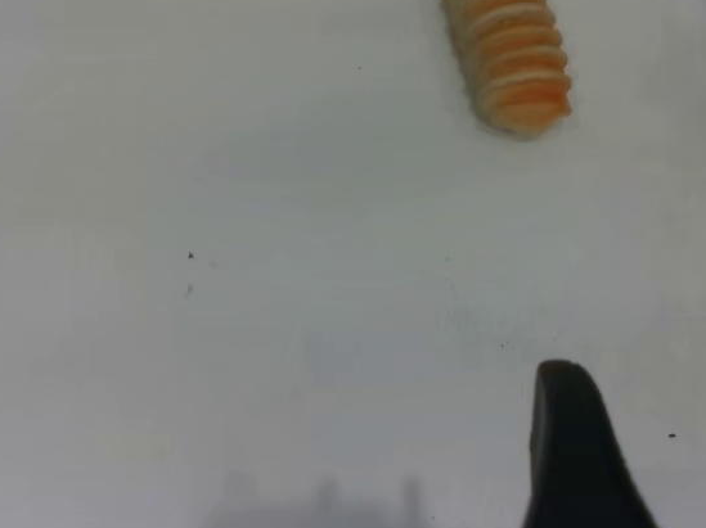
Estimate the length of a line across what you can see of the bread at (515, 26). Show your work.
True span: about 7.0 cm
Edge pixels: (452, 47), (553, 14)
Apparent span = sqrt((553 - 452)^2 + (47 - 14)^2) = 106 px
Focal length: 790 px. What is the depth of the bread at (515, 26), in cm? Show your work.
Depth = focal length * true span / apparent span = 790 * 7.0 / 106 = 52.2 cm
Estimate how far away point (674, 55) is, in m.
0.538
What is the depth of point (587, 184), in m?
0.505
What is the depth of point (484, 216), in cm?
49.4
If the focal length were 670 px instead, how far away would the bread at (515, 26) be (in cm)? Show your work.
Depth = focal length * true span / apparent span = 670 * 7.0 / 106 = 44.2 cm
